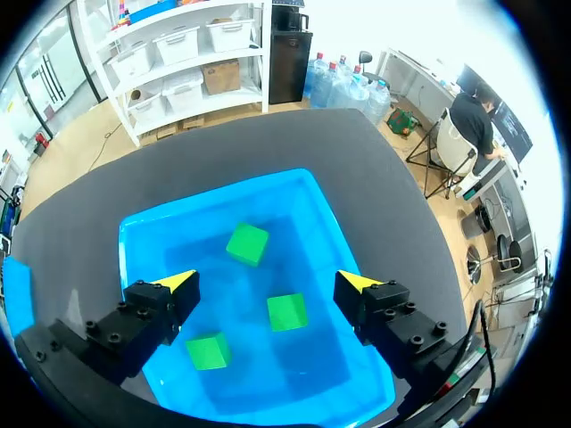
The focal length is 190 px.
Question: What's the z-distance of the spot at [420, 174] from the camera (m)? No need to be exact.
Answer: Approx. 1.14 metres.

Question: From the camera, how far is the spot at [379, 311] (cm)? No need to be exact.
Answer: Approx. 6 centimetres.

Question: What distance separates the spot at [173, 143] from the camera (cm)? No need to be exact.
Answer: Approx. 26 centimetres.

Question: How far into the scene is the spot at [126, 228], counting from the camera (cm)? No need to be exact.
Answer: Approx. 12 centimetres.

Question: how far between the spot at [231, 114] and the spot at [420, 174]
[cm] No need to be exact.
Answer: Approx. 159 centimetres.

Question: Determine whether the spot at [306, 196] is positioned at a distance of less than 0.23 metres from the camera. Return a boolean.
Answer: True

